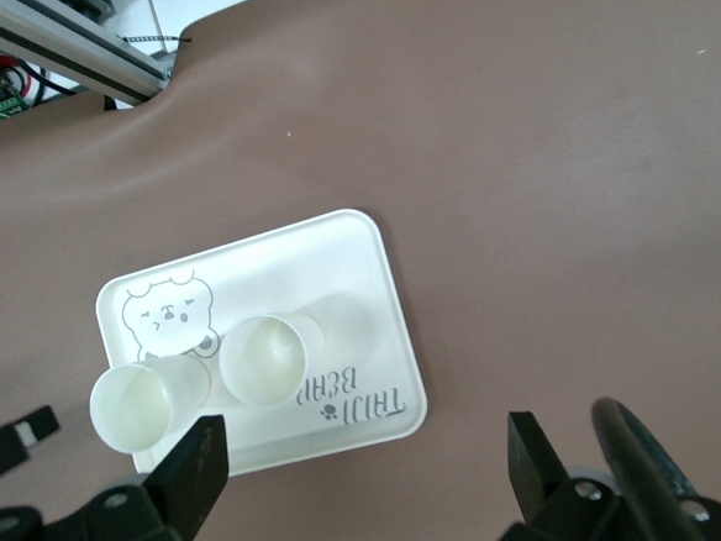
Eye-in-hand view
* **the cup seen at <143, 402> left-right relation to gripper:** Left
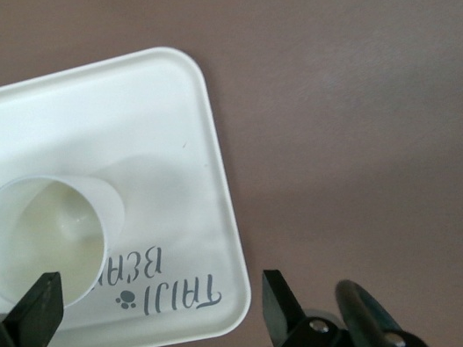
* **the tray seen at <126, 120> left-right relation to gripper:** Left
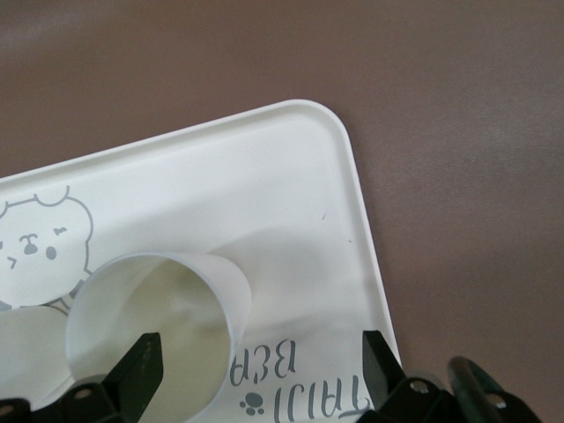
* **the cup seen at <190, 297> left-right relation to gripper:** Left
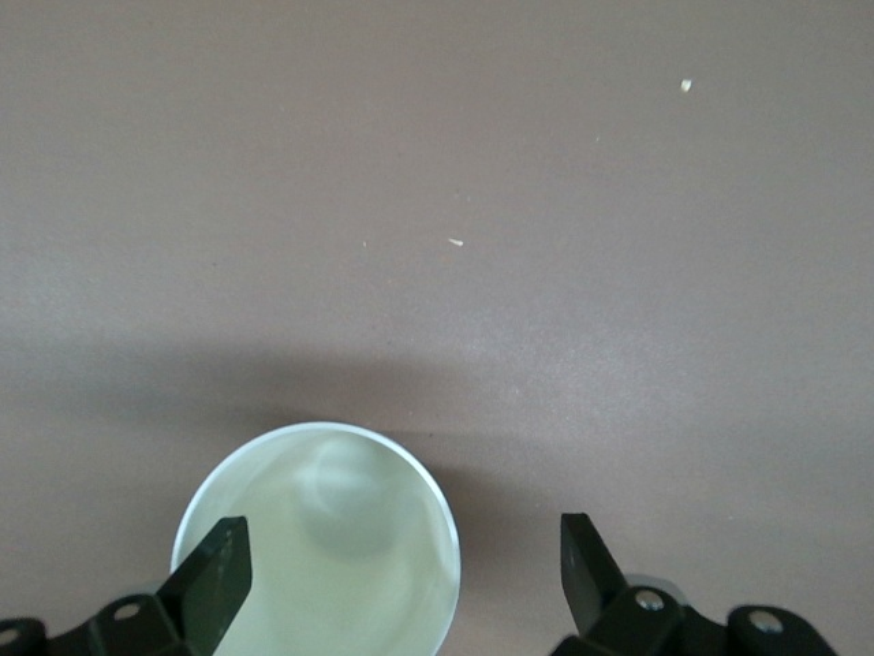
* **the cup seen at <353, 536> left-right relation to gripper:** Left
